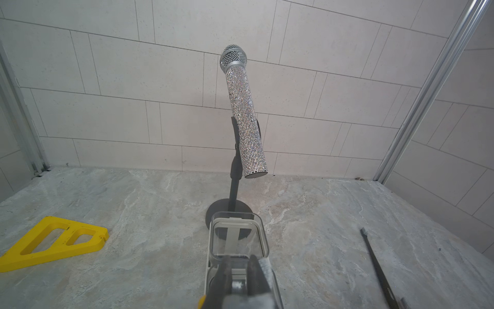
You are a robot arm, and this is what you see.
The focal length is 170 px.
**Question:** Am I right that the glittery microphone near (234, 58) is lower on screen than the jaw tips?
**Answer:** No.

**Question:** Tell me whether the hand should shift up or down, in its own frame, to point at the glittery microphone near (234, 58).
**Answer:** Move up.

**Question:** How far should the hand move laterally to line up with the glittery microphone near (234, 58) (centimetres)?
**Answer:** Just about 1.0 centimetres left.

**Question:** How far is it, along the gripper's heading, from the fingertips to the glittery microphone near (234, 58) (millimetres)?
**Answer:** 280 millimetres from the fingertips.

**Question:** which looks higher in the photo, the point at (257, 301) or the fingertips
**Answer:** In the photo, the fingertips appear higher than the point at (257, 301).

